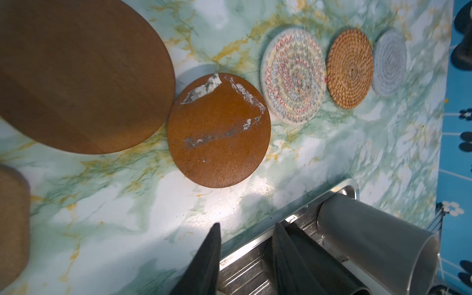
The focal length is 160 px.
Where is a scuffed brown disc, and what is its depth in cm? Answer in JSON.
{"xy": [218, 129], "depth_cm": 16.4}
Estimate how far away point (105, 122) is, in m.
0.124
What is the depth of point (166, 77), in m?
0.138
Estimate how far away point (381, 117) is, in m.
0.313
